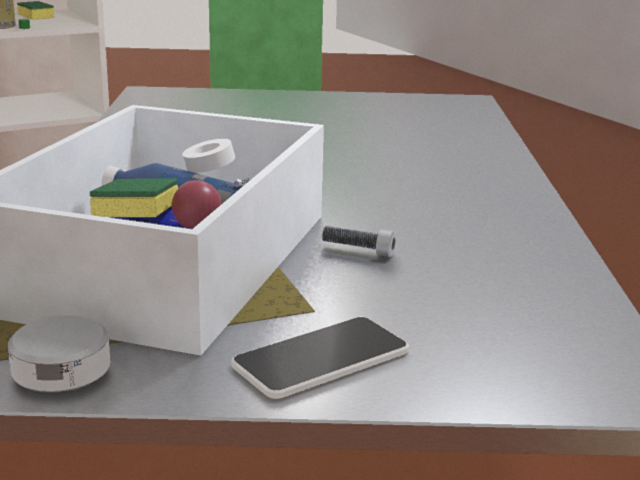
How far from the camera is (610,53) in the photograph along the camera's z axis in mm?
4080

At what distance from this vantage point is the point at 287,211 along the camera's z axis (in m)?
1.062

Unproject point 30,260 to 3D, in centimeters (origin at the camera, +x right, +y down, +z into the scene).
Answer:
(-27.2, 1.9, 88.4)

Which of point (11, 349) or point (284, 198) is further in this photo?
point (284, 198)

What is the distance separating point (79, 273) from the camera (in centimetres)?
87.3

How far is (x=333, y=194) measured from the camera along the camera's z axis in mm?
1285

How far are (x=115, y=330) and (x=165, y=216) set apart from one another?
164 mm

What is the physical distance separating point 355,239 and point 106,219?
13.36 inches

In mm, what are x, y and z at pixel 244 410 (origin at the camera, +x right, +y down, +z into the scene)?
(-63, 142, 785)

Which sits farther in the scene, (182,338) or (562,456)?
(562,456)

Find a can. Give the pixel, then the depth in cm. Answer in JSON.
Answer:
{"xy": [59, 354], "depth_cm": 79.1}

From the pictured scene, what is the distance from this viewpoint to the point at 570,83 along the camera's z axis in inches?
170.21

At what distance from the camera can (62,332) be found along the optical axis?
0.827 m

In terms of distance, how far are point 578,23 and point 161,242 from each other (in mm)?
3752

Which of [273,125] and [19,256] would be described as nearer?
[19,256]

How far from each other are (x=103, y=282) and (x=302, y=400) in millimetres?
219

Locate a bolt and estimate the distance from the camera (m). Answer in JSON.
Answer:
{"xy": [362, 239], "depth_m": 1.090}

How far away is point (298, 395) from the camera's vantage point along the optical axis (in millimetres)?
809

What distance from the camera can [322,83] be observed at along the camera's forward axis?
4659 millimetres
